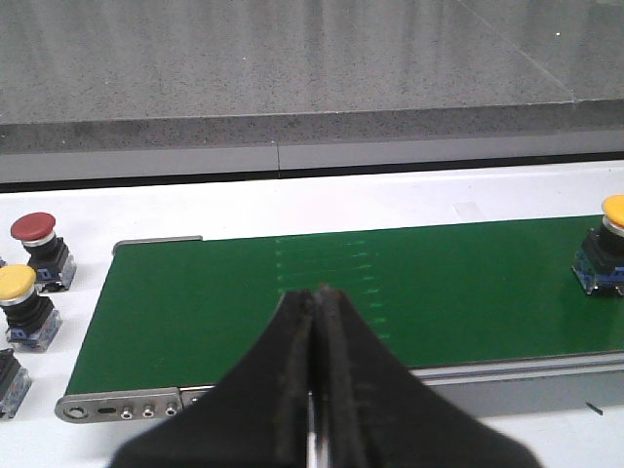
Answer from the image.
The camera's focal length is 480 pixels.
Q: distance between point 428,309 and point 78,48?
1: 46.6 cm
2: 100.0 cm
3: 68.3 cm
3: 68.3 cm
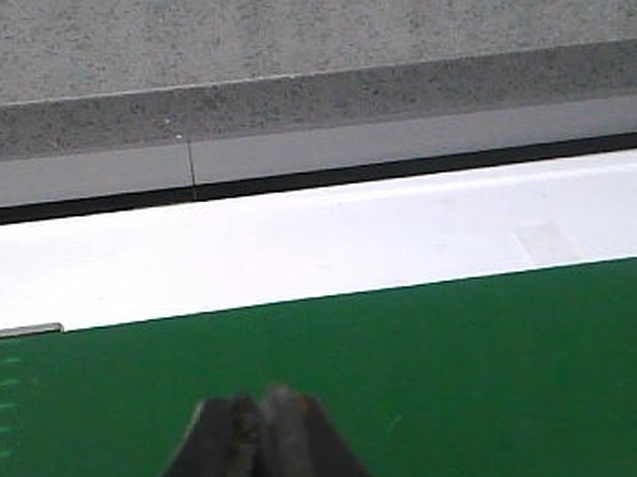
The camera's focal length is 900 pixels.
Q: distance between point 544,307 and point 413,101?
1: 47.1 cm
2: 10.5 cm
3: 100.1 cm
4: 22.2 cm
4: 22.2 cm
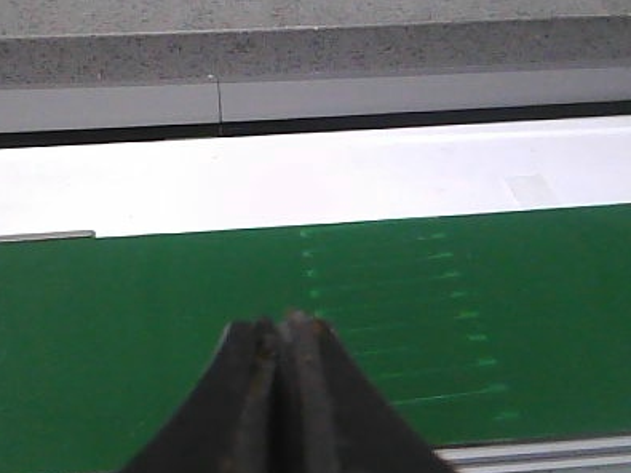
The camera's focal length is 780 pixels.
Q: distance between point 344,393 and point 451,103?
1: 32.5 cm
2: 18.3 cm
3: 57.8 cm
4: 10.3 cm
3: 57.8 cm
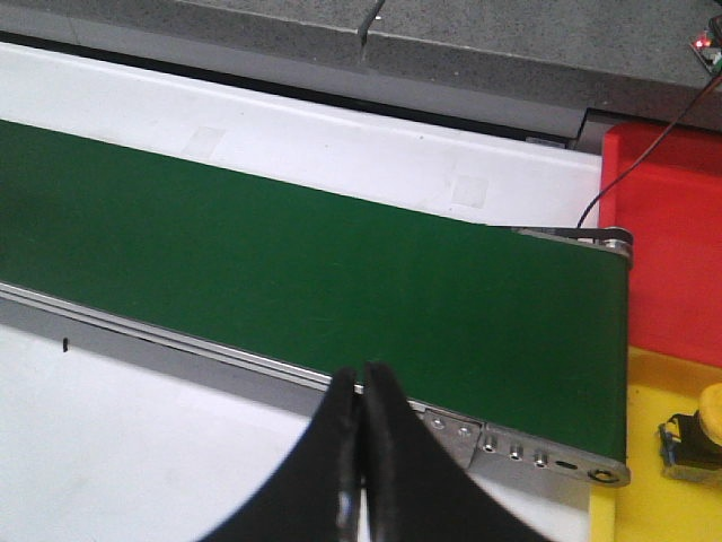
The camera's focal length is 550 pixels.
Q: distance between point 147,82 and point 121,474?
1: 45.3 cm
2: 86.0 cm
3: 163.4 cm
1: 45.3 cm
